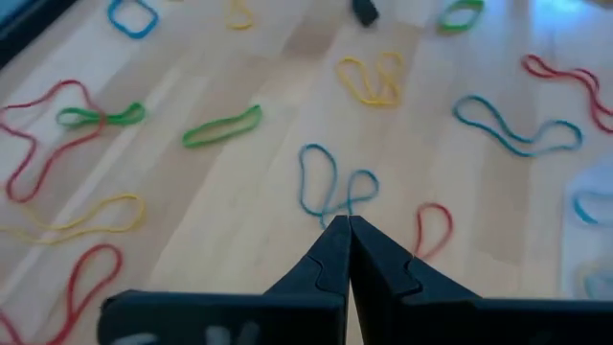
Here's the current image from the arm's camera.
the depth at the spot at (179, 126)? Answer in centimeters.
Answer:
29.3 centimetres
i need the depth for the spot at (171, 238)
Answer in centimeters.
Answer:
25.0 centimetres
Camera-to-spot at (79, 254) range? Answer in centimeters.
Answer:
23.9 centimetres
